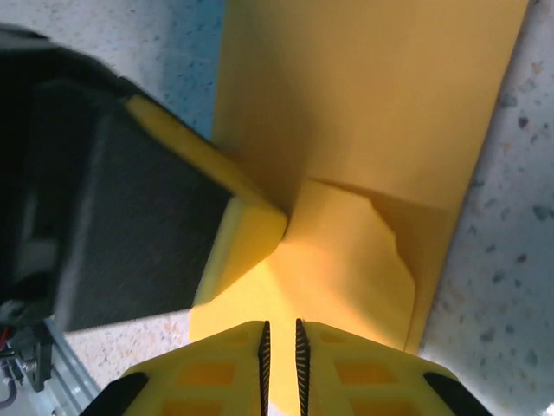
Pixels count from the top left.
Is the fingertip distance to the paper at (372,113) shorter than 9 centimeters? yes
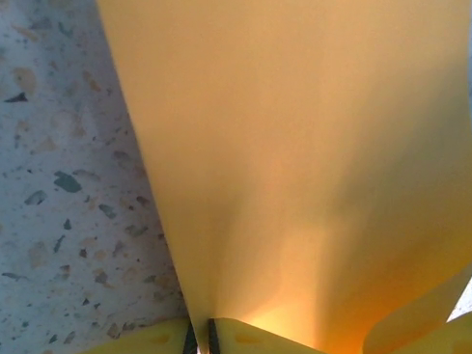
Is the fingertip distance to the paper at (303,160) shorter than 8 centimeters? yes
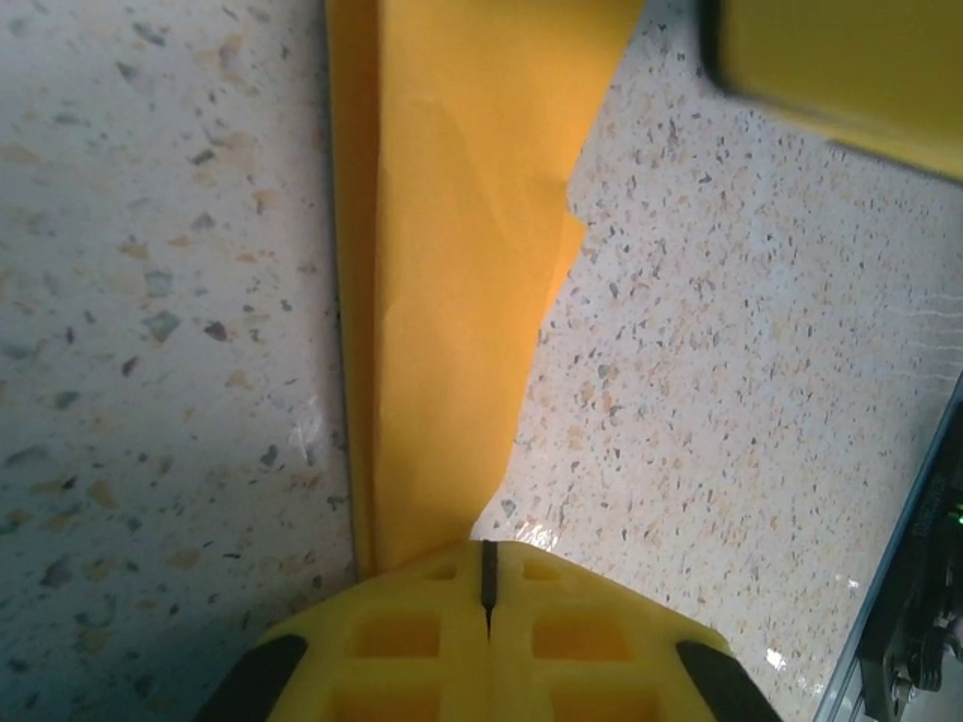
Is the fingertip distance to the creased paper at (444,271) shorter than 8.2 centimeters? yes
